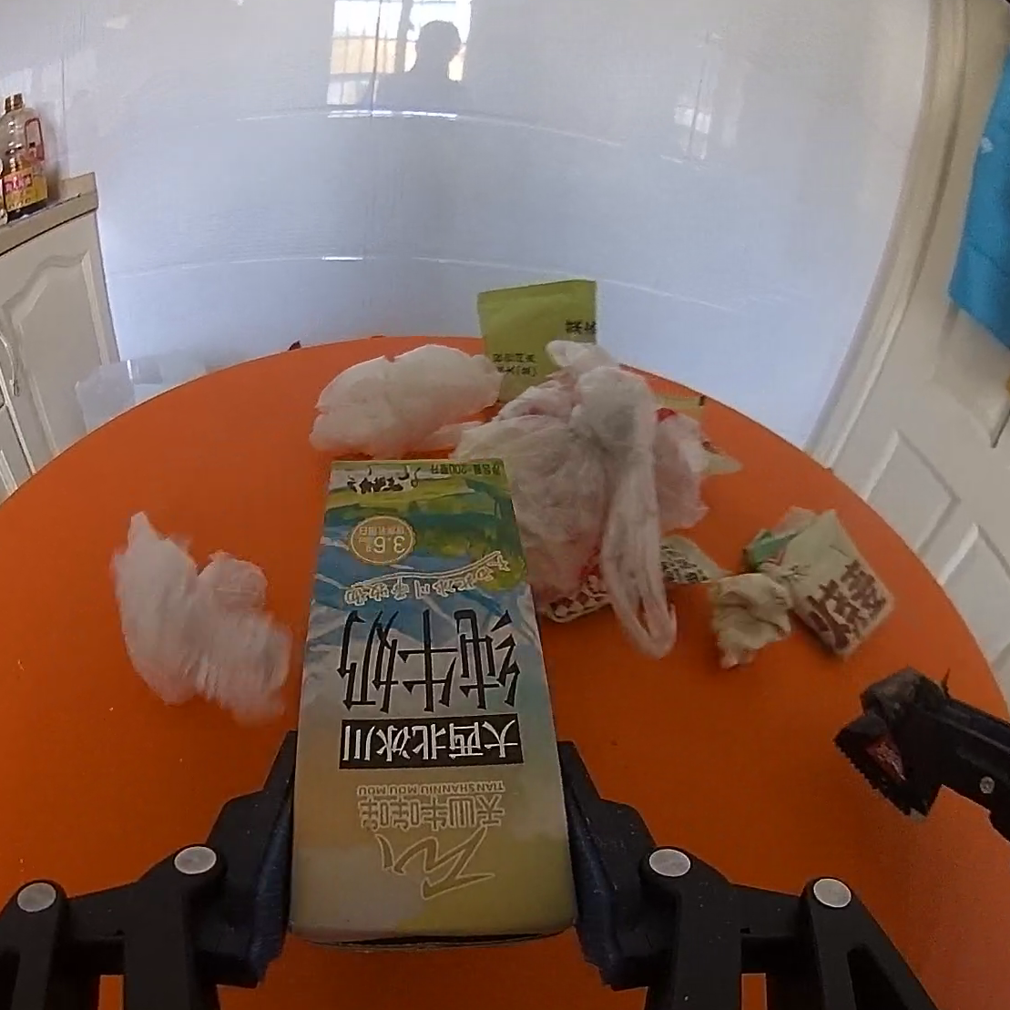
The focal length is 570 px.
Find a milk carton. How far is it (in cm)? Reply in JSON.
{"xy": [427, 701], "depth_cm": 10.0}
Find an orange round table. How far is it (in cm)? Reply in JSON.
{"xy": [17, 747], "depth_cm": 17.5}
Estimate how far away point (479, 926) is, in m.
0.074
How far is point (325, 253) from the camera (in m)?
0.852
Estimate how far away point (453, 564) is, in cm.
12.1
